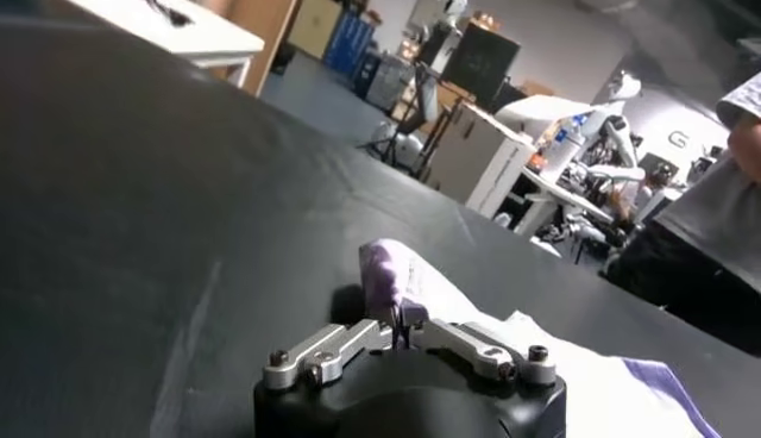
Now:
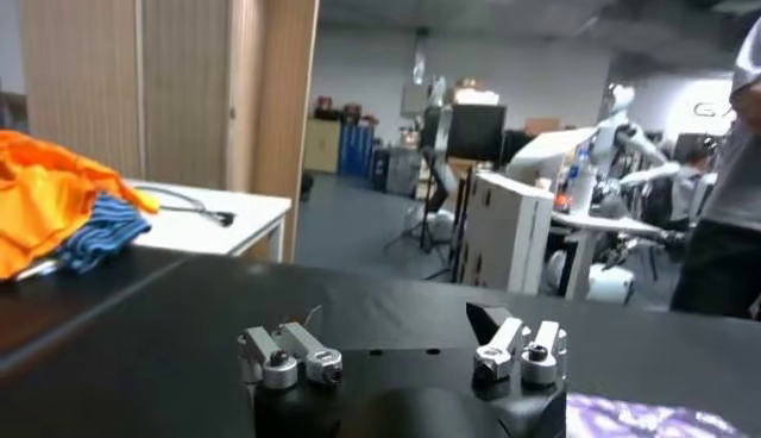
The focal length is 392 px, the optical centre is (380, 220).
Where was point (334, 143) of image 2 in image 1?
[329, 26]
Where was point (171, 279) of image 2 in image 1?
[79, 37]
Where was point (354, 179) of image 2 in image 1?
[337, 73]
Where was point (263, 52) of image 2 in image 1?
out of view
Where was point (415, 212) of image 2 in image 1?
[387, 127]
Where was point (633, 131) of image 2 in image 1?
[621, 125]
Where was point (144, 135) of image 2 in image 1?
out of view
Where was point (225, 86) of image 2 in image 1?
out of view
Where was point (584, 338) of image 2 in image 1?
[535, 275]
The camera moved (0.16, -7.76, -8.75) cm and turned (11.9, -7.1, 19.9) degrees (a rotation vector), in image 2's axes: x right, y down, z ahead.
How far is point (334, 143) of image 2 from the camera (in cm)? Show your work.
In image 1: (329, 26)
Lens distortion: small
Without the rotation = (329, 26) rotated by (-11.9, 7.1, -19.9) degrees = (335, 138)
Shift in y = 138 - 143 = -5 px, too small to triangulate
Depth: about 724.6 cm
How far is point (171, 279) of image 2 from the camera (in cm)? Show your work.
In image 1: (79, 37)
Lens distortion: small
Without the rotation = (79, 37) rotated by (-11.9, 7.1, -19.9) degrees = (135, 227)
Shift in y = 227 - 279 = -52 px
Pixels from centre = 227 - 220 = 7 px
Depth = (focal length * move down - pixels from centre * move ahead) / shift = (392 * (-7.76) - 7 * (-8.75)) / (-52) = (-3041.92 - (-61.25)) / (-52) = -2980.67 / (-52) = 57.3 cm
